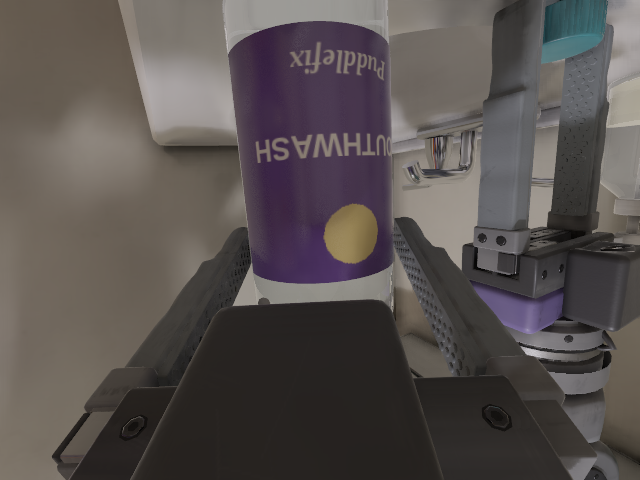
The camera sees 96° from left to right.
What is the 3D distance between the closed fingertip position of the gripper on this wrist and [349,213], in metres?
0.067

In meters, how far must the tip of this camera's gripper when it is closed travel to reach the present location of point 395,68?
0.325

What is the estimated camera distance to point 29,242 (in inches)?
14.81

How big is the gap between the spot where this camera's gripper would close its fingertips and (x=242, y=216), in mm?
360

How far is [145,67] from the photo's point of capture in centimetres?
15.8

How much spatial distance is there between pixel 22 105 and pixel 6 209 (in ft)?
0.428

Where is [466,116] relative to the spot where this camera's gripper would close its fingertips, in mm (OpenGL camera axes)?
(194, 162, -216)

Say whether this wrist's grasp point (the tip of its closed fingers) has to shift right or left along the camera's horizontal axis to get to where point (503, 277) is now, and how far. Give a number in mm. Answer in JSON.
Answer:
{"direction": "right", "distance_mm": 90}

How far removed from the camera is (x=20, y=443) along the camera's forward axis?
40.2 cm

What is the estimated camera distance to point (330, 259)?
105mm

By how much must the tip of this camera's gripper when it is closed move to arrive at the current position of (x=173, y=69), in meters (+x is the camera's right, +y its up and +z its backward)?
(-0.090, 0.100, -0.004)

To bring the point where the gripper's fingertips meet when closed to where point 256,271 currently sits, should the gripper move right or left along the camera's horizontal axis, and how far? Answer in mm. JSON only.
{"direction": "left", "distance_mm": 28}

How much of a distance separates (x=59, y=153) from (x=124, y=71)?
0.140 metres

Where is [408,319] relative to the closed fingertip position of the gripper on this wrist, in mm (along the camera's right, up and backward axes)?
(204, -187, -501)

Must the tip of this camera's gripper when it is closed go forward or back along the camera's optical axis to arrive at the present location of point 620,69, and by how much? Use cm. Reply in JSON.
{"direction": "forward", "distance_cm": 6.4}

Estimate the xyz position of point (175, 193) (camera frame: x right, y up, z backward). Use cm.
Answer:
(-22.4, 7.2, -44.7)

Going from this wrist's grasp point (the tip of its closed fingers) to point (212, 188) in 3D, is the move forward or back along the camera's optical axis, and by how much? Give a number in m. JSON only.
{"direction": "forward", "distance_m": 0.302}

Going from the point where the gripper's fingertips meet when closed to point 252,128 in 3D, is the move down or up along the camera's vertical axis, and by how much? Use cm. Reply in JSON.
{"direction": "up", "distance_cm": 3.7}

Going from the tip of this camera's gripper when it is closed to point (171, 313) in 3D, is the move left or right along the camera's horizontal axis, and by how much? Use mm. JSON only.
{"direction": "left", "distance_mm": 54}

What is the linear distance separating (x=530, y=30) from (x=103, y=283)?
525mm
